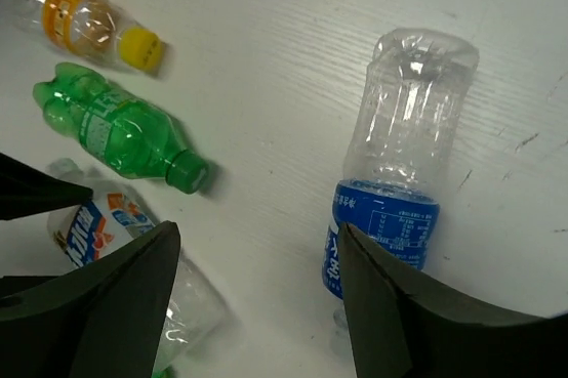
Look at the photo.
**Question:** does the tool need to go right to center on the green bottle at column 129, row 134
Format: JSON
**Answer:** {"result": false}

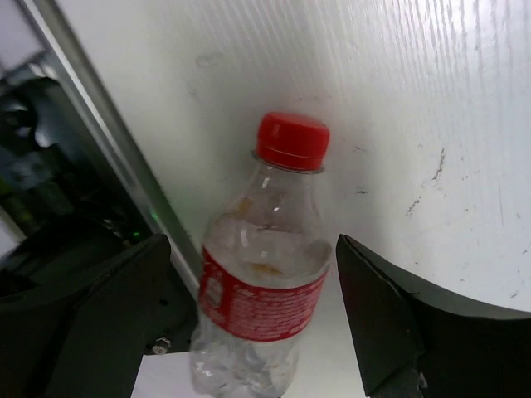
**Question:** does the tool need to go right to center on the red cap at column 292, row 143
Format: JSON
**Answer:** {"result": true}

